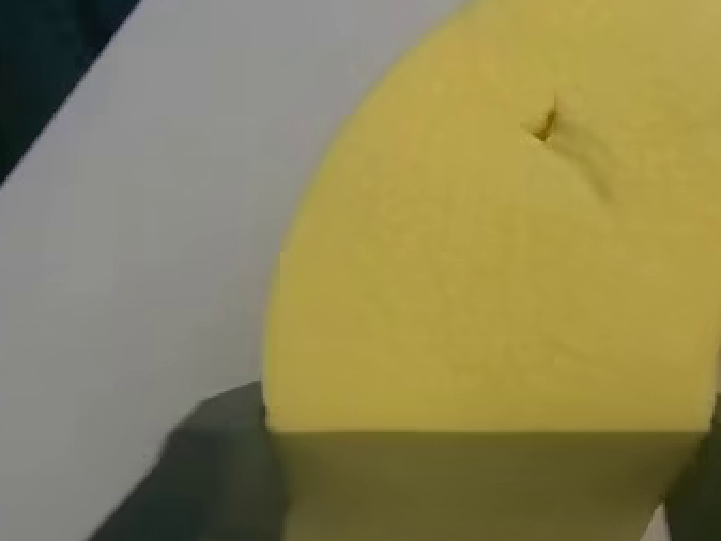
Operator: Give me the range from the camera to the spot at (640, 302). Tell me briefly.
Robot: Looking through the camera, the spot at (640, 302) is about 0.083 metres away.
Operator: Estimate depth: the spot at (292, 240). Tell me briefly.
Robot: Along the camera's viewing axis, the spot at (292, 240) is 0.094 metres out.
Operator: Estimate the camera's range to the spot at (679, 169). Tell me briefly.
Robot: The spot at (679, 169) lies at roughly 0.088 metres from the camera.
Operator: Taking depth into account, what's the distance between the spot at (292, 240) and the spot at (576, 527)? Tell me briefly.
Robot: The real-world distance between the spot at (292, 240) and the spot at (576, 527) is approximately 0.048 metres.
Operator: what is distance of the spot at (495, 58) to the camera
Tell me briefly.
Robot: Measured from the camera, the spot at (495, 58) is 0.100 metres away.
Operator: What's the camera depth reading for the spot at (576, 527)? Tell me briefly.
Robot: The spot at (576, 527) sits 0.098 metres from the camera.
